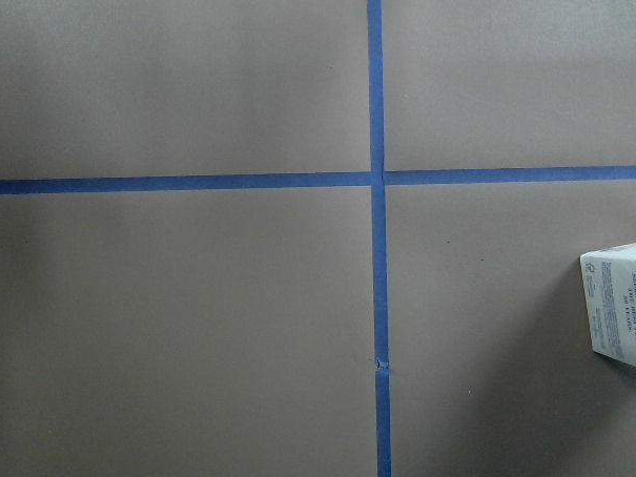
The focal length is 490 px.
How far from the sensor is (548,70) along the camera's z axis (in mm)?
345

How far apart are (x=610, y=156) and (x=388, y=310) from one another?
192 millimetres

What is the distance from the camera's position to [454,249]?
34.8 centimetres

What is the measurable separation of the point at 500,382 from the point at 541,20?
0.259 meters

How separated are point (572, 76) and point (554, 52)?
0.070 ft

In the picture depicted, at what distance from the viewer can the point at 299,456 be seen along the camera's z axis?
0.350 metres

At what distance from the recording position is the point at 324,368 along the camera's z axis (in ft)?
1.143

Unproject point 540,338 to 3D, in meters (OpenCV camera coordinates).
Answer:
(0.159, 0.072, 0.350)

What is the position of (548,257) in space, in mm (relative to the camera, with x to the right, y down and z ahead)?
(164, 14, 349)

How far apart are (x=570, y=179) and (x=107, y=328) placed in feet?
1.129

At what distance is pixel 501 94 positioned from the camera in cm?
34.5

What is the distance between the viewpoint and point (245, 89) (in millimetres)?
342

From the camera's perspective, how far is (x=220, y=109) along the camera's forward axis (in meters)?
0.342

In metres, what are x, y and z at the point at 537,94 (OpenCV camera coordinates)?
(0.155, -0.102, 0.346)

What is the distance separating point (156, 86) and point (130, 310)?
6.23 inches

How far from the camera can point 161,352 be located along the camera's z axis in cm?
34.6

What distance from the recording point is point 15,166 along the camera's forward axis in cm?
34.1

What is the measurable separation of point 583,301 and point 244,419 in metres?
0.257
